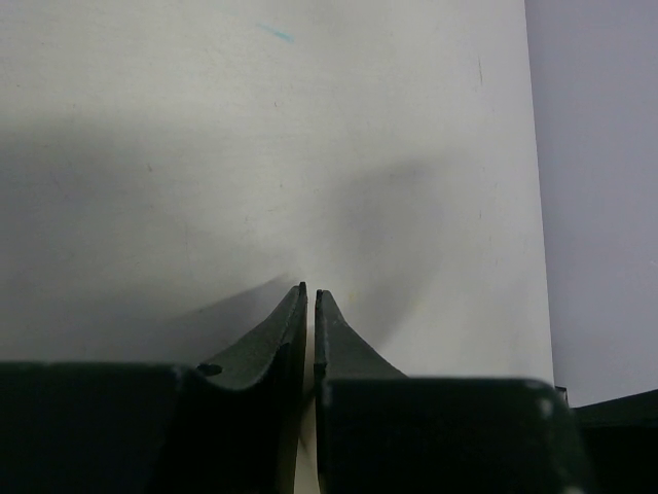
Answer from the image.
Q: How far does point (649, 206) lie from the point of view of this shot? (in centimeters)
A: Approx. 57.9 cm
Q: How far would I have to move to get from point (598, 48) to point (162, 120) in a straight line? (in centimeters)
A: Approx. 66.8 cm
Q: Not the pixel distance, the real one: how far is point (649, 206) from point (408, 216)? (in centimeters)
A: Approx. 53.6 cm
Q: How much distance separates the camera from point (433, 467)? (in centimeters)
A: Approx. 2.9 cm
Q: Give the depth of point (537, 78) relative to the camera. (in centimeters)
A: Approx. 62.0 cm
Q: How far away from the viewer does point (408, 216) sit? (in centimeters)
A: Approx. 24.8 cm
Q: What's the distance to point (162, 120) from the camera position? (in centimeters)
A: Approx. 12.0 cm
